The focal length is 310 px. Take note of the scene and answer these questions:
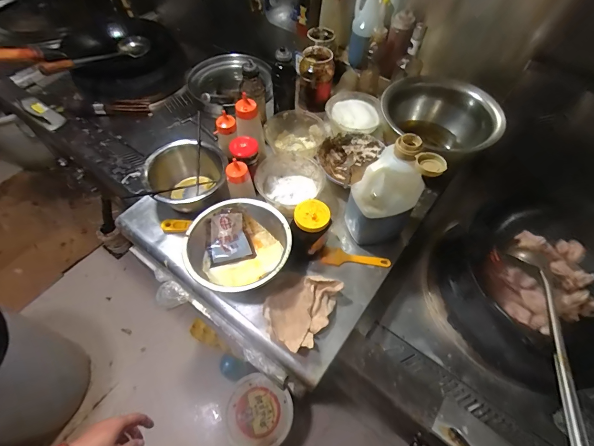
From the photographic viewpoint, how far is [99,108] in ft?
3.64

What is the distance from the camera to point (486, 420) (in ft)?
2.03

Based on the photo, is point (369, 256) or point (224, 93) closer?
point (369, 256)

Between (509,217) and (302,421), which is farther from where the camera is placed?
(302,421)

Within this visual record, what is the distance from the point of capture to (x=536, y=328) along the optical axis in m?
0.65

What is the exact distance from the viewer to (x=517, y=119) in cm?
100.7

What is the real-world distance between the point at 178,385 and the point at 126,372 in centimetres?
23.1

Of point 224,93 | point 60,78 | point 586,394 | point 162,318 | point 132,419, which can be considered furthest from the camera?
point 162,318

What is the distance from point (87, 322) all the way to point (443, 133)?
67.09 inches

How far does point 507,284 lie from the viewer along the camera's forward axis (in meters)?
0.70

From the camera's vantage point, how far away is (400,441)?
3.992 ft

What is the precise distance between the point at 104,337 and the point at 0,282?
71.3 cm

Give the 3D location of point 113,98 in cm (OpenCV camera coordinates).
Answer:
(-64.8, -44.1, 109.8)

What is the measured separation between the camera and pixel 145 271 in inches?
64.64

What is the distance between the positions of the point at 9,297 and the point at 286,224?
1704 millimetres

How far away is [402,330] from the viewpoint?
0.70 metres

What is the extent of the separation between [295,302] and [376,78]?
72.6 cm

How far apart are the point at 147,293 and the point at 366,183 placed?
4.588 ft

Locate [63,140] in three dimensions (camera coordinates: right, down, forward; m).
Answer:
(-0.772, -0.274, 1.026)

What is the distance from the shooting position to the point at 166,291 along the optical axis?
706mm

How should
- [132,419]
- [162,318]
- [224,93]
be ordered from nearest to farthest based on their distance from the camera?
[132,419] < [224,93] < [162,318]

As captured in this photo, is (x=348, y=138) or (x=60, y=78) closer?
(x=348, y=138)

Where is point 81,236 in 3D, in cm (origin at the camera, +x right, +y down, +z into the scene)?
(-119.5, 7.7, 171.9)
